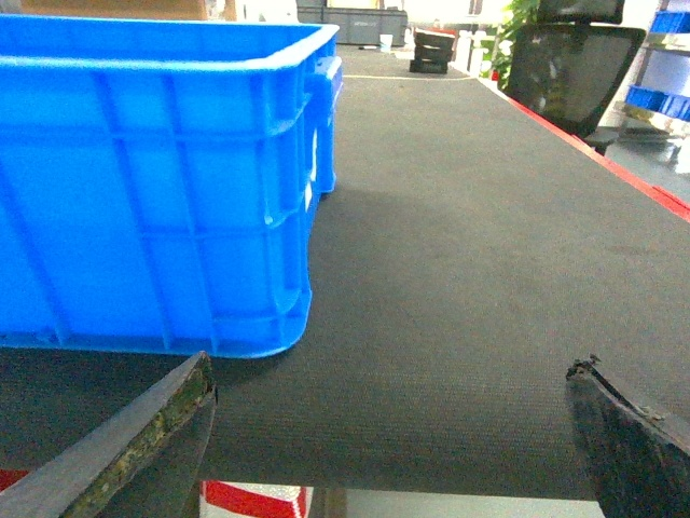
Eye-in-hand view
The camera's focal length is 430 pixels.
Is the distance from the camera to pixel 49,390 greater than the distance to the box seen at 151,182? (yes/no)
Yes.
